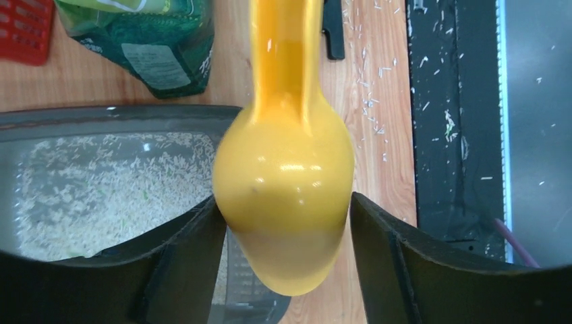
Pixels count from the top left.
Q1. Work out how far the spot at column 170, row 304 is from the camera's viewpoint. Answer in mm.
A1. Roughly 78 mm

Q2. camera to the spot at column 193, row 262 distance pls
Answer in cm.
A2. Roughly 9.6 cm

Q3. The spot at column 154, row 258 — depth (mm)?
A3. Roughly 71 mm

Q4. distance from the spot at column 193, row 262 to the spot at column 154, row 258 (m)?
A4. Roughly 0.027 m

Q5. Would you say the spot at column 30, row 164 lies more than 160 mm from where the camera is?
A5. Yes

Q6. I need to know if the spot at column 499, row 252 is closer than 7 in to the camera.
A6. No

